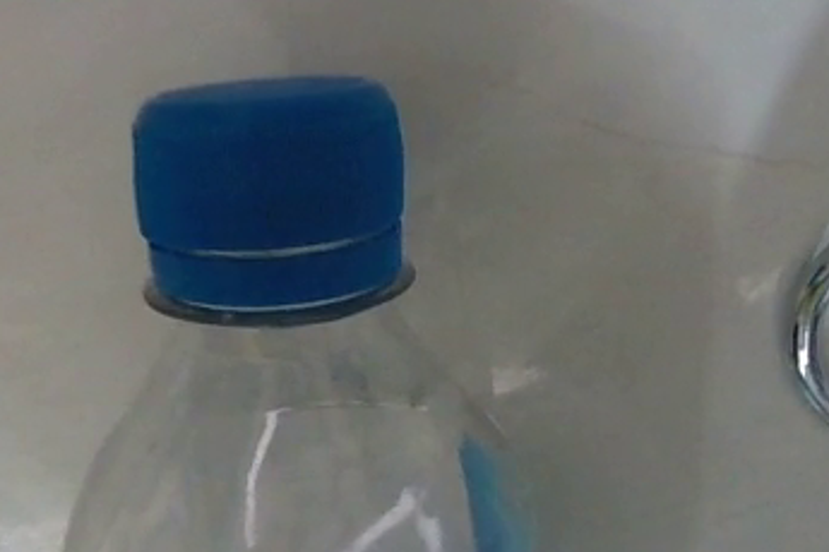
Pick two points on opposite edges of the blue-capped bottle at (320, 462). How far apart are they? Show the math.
Physical size: about 6.4 cm
Edges: (97, 462), (505, 462)
Apparent size = 505 - 97 = 408 px
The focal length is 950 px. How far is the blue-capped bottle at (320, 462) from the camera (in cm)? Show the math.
Depth = focal length * physical size / apparent size = 950 * 6.4 / 408 = 14.9 cm
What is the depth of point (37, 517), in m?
0.158
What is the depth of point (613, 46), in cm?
12.5
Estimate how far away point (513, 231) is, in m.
0.134
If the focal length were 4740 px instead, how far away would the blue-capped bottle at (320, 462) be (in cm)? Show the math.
Depth = focal length * physical size / apparent size = 4740 * 6.4 / 408 = 74.4 cm
